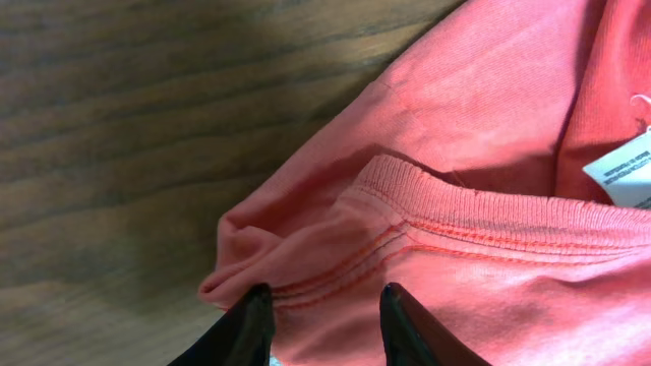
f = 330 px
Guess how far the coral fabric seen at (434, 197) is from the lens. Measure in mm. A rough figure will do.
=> 101mm
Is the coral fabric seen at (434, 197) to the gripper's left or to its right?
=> Right
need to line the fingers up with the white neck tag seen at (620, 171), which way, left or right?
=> Right
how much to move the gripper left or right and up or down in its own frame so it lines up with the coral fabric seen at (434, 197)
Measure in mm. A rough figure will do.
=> Right: 34mm, up: 24mm
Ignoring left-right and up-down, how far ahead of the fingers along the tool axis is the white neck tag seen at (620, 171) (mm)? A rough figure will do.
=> 25mm
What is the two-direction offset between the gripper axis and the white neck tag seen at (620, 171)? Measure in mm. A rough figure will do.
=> Right: 95mm, up: 30mm
